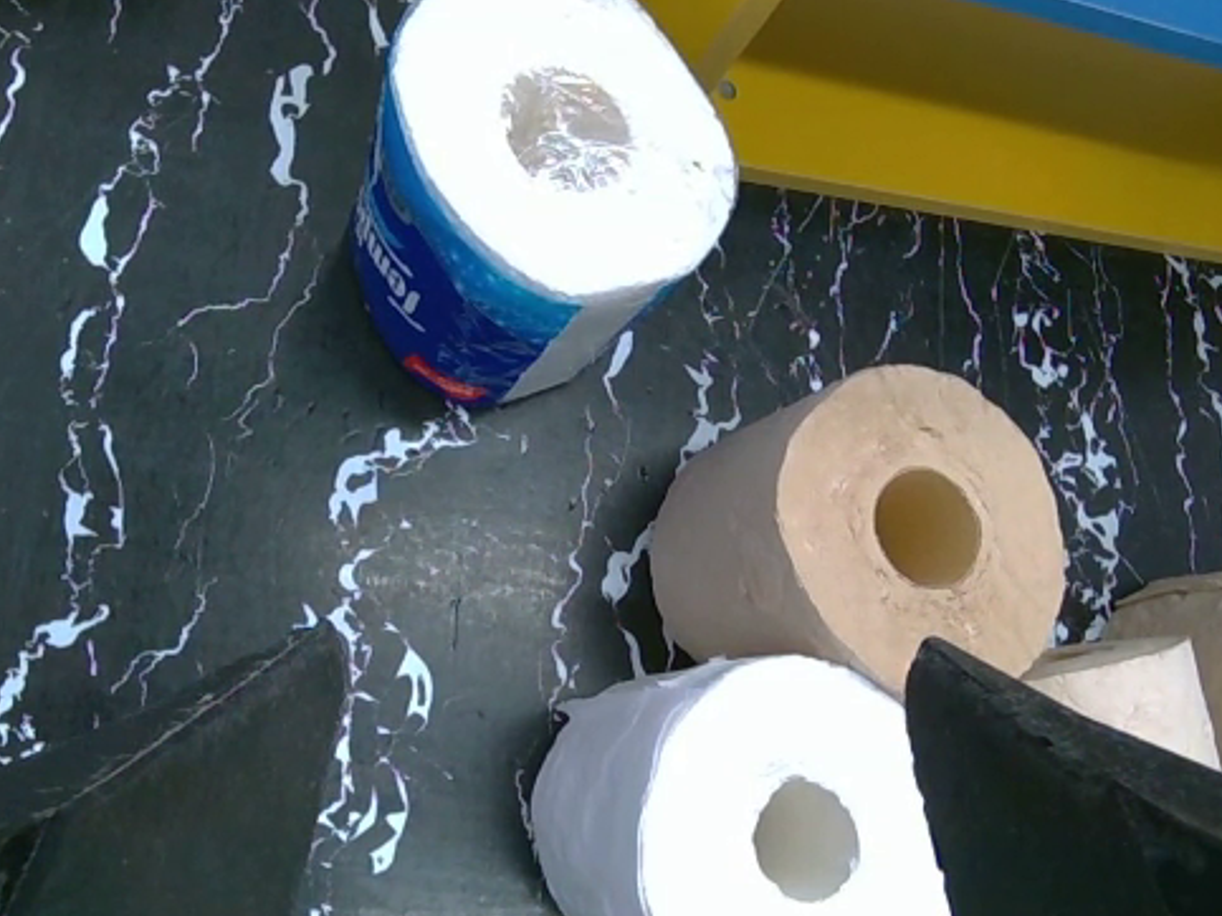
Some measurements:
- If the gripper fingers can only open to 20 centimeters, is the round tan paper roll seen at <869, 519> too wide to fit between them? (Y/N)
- N.
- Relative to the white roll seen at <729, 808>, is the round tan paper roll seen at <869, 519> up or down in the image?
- Up.
